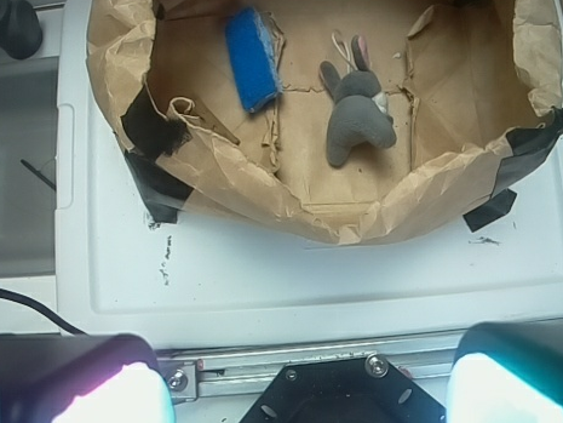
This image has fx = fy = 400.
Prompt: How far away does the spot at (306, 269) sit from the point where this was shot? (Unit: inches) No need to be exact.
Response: I'd say 12 in.

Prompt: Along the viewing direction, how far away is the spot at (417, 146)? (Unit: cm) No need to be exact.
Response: Approximately 30 cm.

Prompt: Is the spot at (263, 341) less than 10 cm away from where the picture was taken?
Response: No

